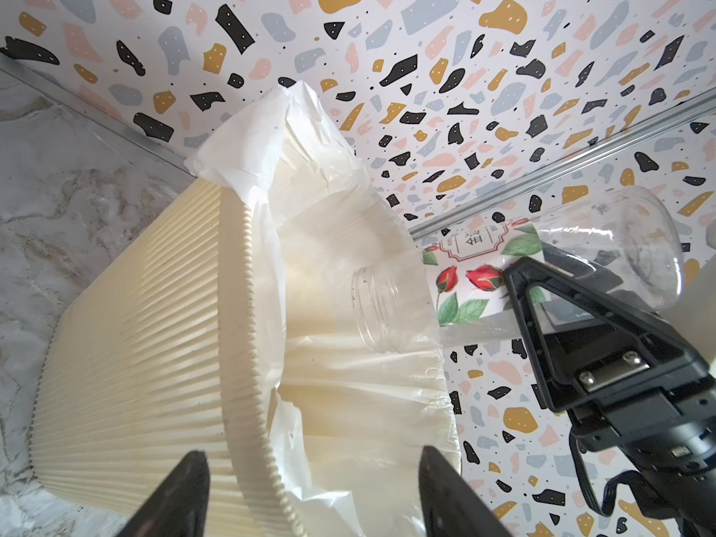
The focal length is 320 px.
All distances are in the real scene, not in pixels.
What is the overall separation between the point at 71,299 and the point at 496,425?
2.779 feet

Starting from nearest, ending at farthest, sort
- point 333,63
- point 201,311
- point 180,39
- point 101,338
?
point 201,311, point 101,338, point 180,39, point 333,63

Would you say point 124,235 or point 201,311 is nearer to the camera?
point 201,311

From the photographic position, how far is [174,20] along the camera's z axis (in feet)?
1.137

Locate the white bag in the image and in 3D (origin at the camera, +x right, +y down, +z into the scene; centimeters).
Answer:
(308, 191), at (-3.8, -5.3, 24.3)

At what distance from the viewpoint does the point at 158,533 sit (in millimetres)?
60

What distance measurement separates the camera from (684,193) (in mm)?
747

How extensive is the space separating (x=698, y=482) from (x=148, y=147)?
2.052ft

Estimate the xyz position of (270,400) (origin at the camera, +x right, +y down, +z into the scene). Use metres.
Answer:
(-0.031, 0.044, 0.110)

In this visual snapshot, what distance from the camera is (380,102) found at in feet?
1.804

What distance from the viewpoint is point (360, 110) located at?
0.553 meters

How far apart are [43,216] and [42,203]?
15 mm

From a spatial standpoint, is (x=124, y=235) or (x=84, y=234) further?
(x=124, y=235)

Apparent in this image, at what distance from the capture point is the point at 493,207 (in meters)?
0.893

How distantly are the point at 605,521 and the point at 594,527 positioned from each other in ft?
0.075

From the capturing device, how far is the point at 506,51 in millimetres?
534

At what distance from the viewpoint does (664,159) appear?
0.771 meters

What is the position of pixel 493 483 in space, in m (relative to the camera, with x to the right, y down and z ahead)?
(0.301, 0.459, 0.768)

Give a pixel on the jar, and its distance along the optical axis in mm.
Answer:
(559, 251), 215 mm
